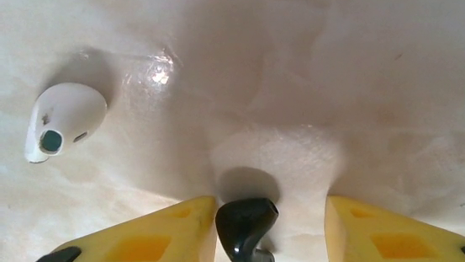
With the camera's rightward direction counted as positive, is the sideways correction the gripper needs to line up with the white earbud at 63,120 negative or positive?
negative
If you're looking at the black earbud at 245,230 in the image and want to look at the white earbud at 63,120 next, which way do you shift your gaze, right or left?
left
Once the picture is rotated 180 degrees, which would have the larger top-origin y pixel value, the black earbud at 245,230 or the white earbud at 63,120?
the white earbud
